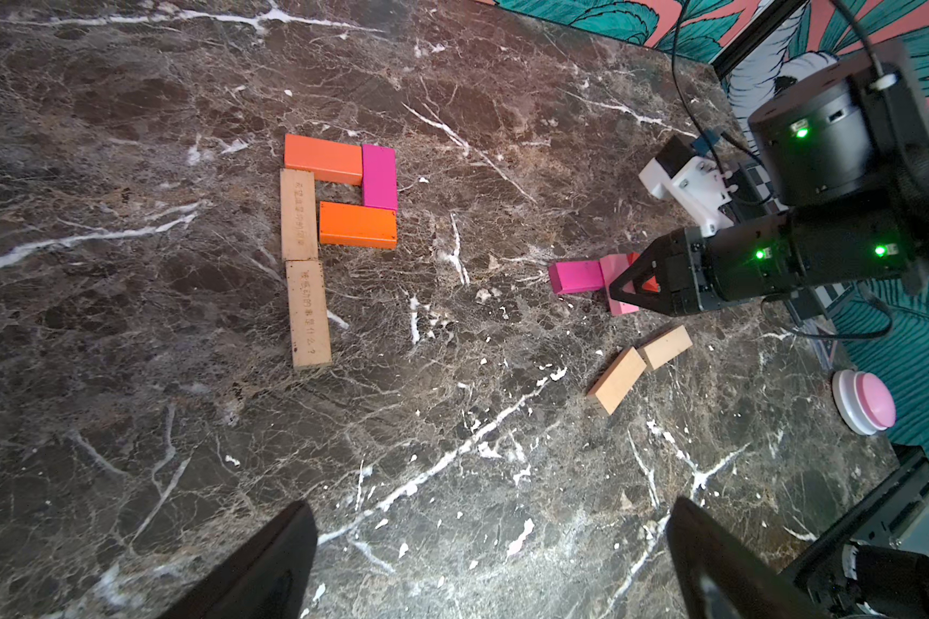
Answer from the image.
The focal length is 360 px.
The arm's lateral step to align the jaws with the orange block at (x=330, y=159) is 13.3 cm left.
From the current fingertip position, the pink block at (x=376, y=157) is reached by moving 10.0 cm left, 5.7 cm up and 28.7 cm forward.
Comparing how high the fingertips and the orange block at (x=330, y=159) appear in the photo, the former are lower.
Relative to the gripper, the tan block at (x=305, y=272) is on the left.
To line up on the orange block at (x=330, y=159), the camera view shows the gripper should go up.
